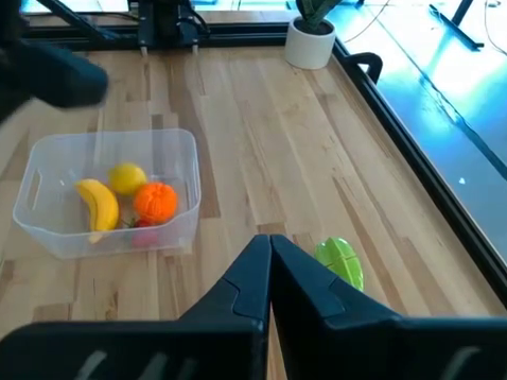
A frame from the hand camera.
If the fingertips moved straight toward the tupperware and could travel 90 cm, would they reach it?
yes
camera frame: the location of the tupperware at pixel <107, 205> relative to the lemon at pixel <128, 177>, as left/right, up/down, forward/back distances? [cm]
left by 1.9 cm; down by 3.5 cm; back by 2.4 cm
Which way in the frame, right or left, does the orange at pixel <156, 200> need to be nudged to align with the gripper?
right
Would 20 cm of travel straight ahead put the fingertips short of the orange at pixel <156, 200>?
yes
